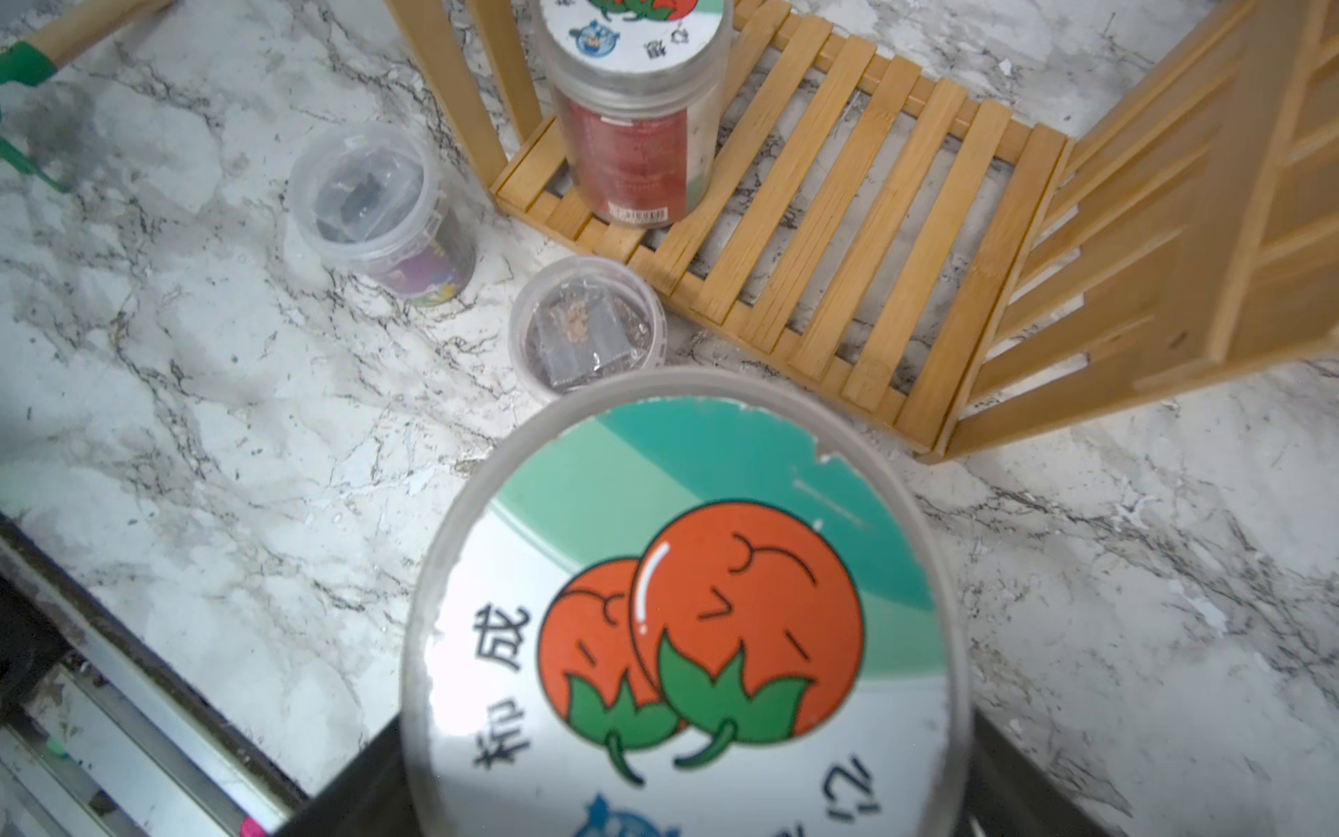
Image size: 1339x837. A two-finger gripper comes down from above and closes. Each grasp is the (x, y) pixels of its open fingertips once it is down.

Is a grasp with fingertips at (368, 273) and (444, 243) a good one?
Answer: No

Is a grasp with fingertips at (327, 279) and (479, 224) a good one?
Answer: Yes

